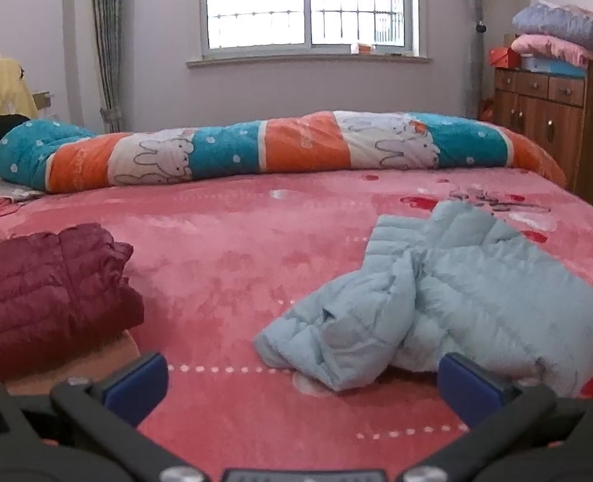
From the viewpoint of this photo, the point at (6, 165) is 42.3in away.
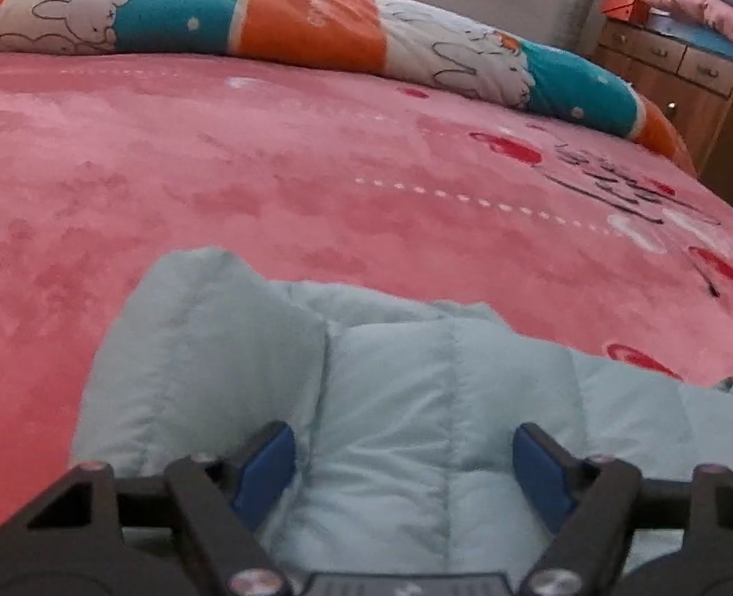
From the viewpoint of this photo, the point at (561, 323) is 10.8in away.
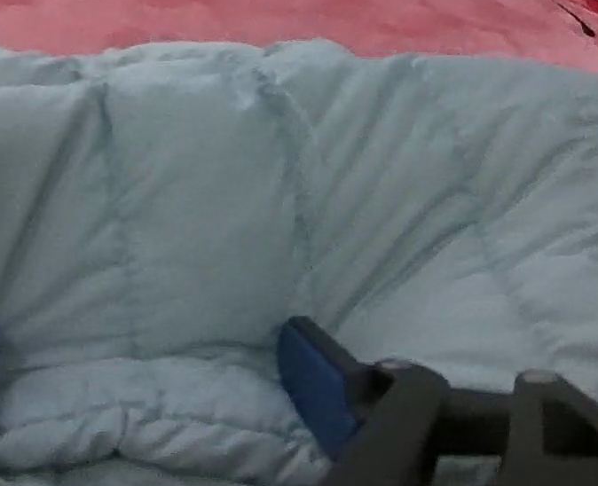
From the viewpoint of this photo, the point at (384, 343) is 5.7in away.
